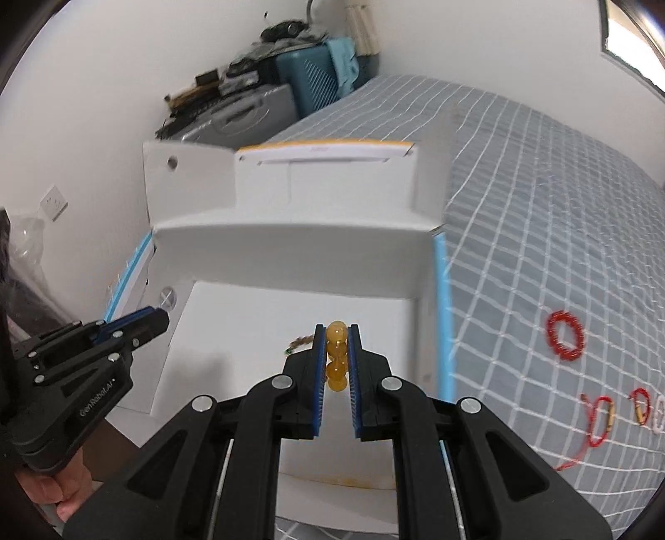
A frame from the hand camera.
Q1. camera to the bed at [540, 187] distance pls
In cm, please.
A1. ~43.5cm

Q2. Measured from the camera, is the point at [293, 411] farther than the point at [249, 195]?
A2. no

Q3. camera to the point at [380, 224] distance pls
In cm, please.
A3. ~21.5cm

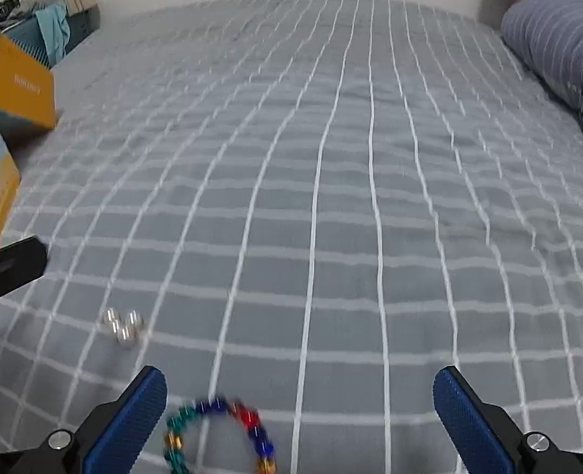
Q4. camera to the point at [321, 138] distance pls
In cm, please.
A4. ~34.2cm

Q5. Measured from the camera, is the point at [191, 69] farther than the point at [402, 297]?
A5. yes

Q6. camera to the point at [147, 295] distance pls
In cm, please.
A6. ~21.3cm

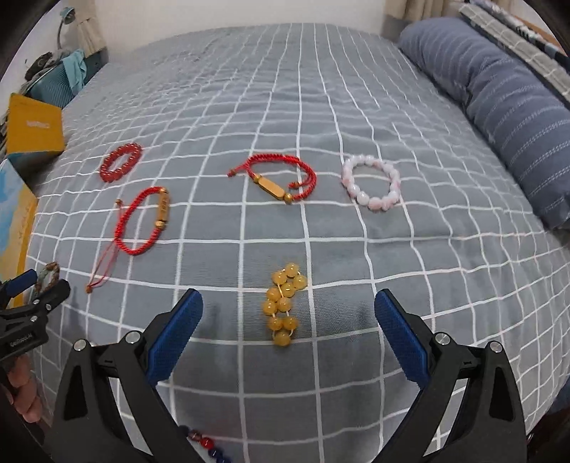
Q7. camera to the point at [358, 49] distance pls
In cm, please.
A7. ~54.0cm

Q8. Measured from the camera, is the point at [161, 319] farther than the point at [404, 116]?
A8. no

Q9. camera to the point at [454, 105] distance pls
In cm, please.
A9. ~40.7cm

